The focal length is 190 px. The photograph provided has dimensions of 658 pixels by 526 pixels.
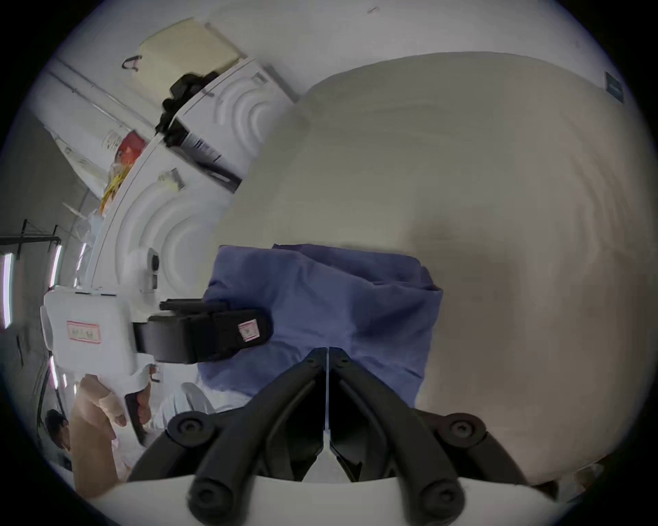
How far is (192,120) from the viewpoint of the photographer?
1.398ft

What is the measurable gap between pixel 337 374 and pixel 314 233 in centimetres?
22.6

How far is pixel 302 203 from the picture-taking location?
1.059 feet

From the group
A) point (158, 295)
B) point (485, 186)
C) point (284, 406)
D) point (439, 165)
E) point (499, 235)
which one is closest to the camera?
point (284, 406)

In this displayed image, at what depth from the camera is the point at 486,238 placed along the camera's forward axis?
6.07 inches

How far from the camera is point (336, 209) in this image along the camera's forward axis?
27.4 centimetres

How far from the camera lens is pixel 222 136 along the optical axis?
540 millimetres

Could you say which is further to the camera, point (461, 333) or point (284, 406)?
point (461, 333)

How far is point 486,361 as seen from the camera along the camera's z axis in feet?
0.387

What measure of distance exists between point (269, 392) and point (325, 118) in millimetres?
568

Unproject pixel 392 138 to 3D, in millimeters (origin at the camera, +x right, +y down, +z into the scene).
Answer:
(105, -208, 270)

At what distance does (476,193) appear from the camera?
17.2 cm

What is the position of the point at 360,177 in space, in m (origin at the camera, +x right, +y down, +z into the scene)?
(0.047, -0.131, 0.274)

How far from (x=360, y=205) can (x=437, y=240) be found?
0.113 meters

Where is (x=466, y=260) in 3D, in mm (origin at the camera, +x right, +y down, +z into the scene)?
(134, -3, 160)

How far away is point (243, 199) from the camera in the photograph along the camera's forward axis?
0.470 meters

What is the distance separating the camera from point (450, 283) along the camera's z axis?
0.162 m

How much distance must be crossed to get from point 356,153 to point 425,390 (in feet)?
1.136

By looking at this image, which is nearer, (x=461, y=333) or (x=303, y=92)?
(x=461, y=333)

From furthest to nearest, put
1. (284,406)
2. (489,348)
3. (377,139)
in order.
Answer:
(377,139)
(489,348)
(284,406)

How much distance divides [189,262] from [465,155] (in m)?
0.733

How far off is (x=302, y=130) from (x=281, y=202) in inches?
10.66

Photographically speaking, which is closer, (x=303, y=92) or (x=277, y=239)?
(x=277, y=239)
